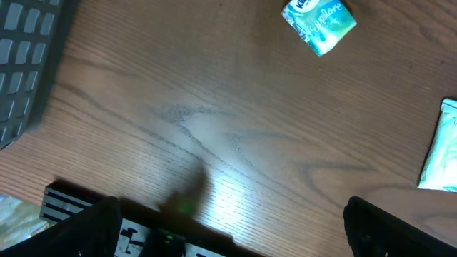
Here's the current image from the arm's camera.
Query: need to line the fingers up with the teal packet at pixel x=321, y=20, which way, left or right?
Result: right
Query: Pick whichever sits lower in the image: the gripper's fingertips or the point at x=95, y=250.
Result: the point at x=95, y=250
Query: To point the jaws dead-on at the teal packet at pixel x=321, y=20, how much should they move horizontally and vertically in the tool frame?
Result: right by 0.108 meters, up by 0.068 meters
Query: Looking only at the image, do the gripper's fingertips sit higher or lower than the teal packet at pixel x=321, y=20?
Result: lower
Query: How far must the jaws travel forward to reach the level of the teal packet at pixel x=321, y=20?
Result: 0.227 meters
